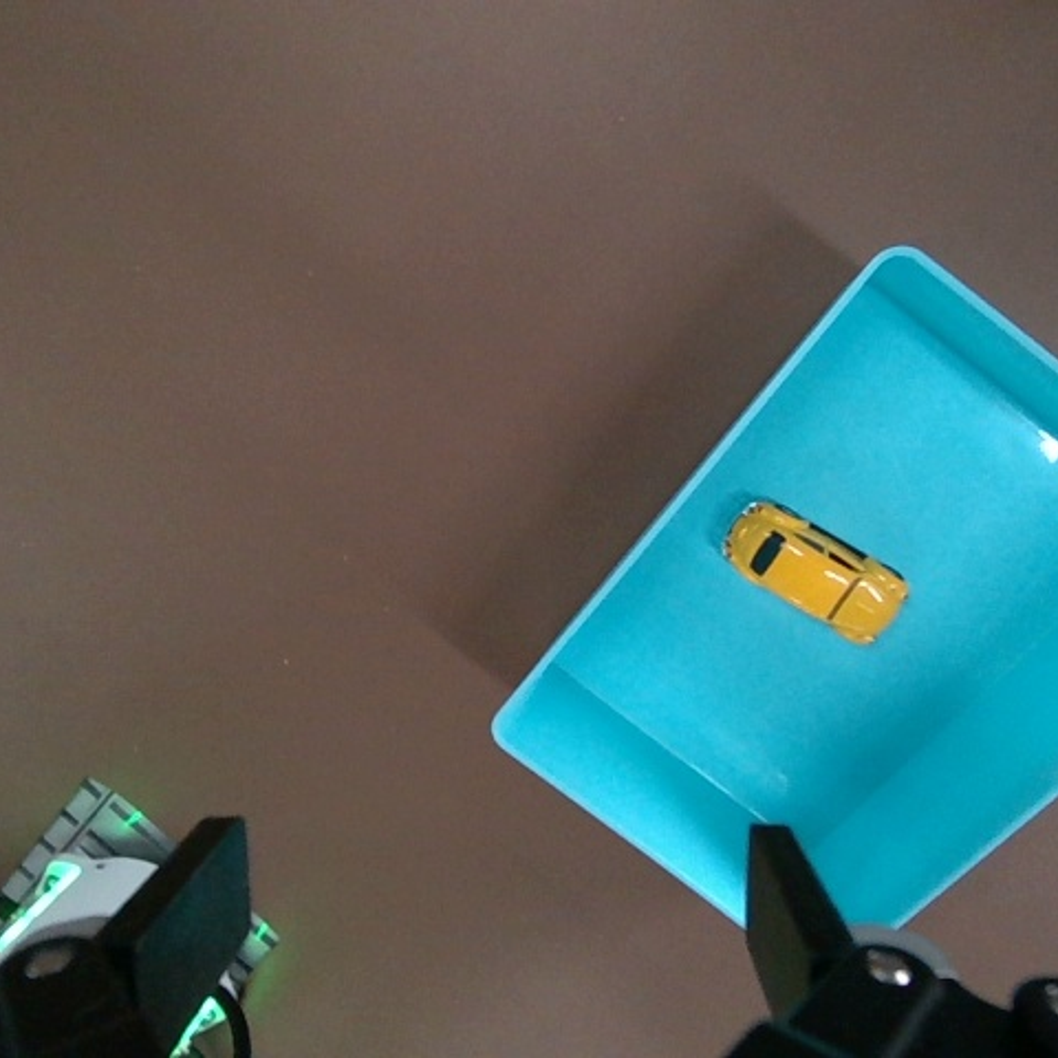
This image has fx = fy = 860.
**Question:** Grasp planning: width of the car at (814, 569)?
a) 4.3 cm
b) 2.4 cm
c) 1.3 cm
**Answer:** a

**Question:** How far does the camera sit from the bin at (666, 818)?
a) 49.5 cm
b) 105.4 cm
c) 72.2 cm
**Answer:** a

**Question:** If you measured the car at (814, 569) with a tape, what would you get along its longest side?
a) 17.0 cm
b) 6.5 cm
c) 10.5 cm
**Answer:** c

